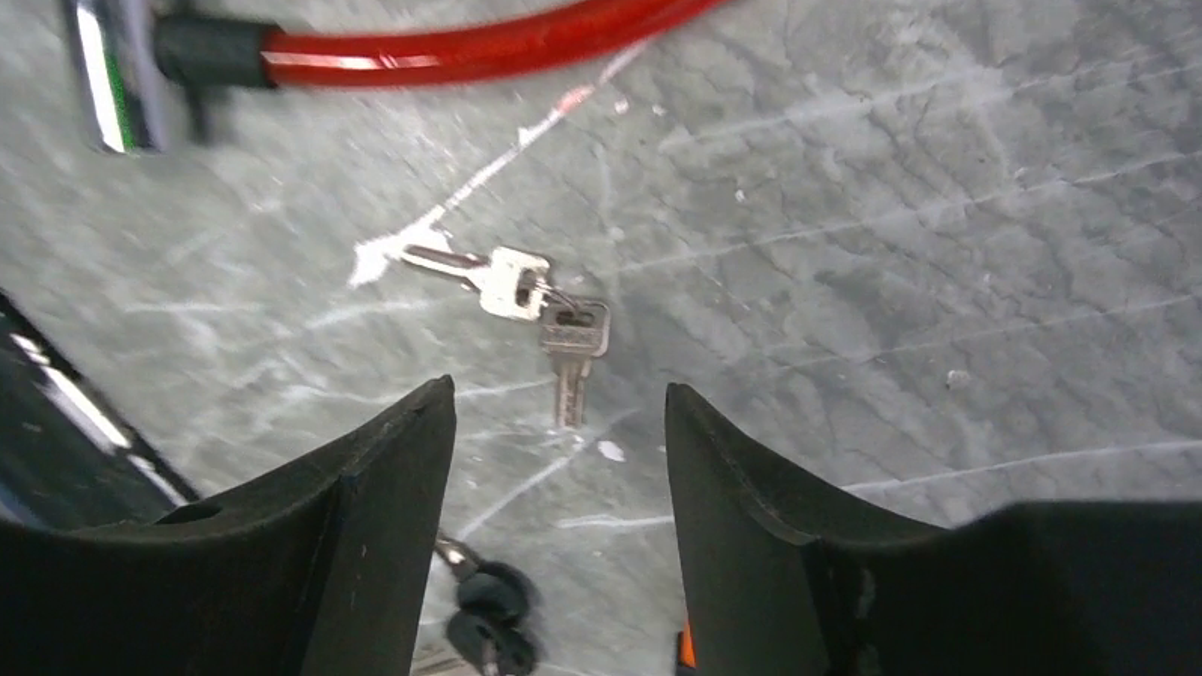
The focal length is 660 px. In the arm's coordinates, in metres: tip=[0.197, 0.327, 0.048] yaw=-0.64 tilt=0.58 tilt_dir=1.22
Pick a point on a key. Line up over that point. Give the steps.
Key: at (505, 276)
Where the gripper would land: (584, 342)
Offset right in the picture ≈ -0.022 m
Offset up in the picture ≈ 0.019 m
Picture right, in the arm's axes = (cos(yaw), sin(yaw)) = (cos(-0.64), sin(-0.64)) = (0.802, -0.597)
Picture up, in the arm's axes = (-sin(yaw), cos(yaw)) = (0.597, 0.802)
Move = offset right × picture right + offset up × picture up = -0.022 × (0.802, -0.597) + 0.019 × (0.597, 0.802) = (-0.006, 0.028) m
Target = tip + move = (0.197, 0.327) + (-0.006, 0.028) = (0.191, 0.355) m
Length of the move = √((-0.006)² + 0.028²) = 0.029 m
Lined up already (within 0.02 m)? 0.029 ≥ 0.02, so no
